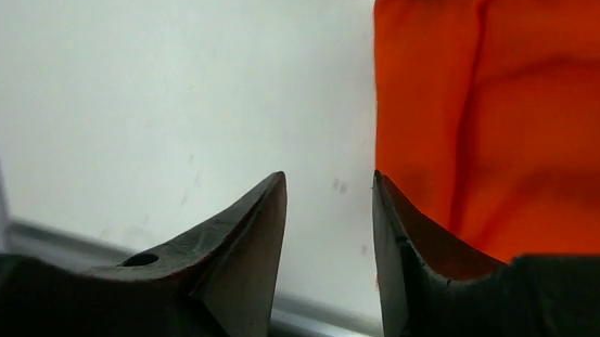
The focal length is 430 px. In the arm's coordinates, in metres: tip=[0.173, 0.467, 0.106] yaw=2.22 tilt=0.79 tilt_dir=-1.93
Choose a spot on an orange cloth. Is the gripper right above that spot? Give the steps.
Orange cloth: pixel (531, 75)
Spot straight below the gripper: (404, 140)
Gap right in the picture ≈ 0.055 m
Gap up in the picture ≈ 0.034 m
Picture right, in the arm's axes = (cos(yaw), sin(yaw)) = (cos(2.22), sin(2.22)) = (-0.605, 0.797)
Picture up, in the arm's axes = (-sin(yaw), cos(yaw)) = (-0.797, -0.605)
Move = gap right * picture right + gap up * picture up = 0.055 * (-0.605, 0.797) + 0.034 * (-0.797, -0.605) = (-0.060, 0.023) m
Target = tip + move = (0.173, 0.467) + (-0.060, 0.023) = (0.113, 0.490) m
Length of the move = sqrt((-0.060)^2 + 0.023^2) = 0.064 m
Lined up (within 0.02 m)? 0.064 >= 0.02, so no
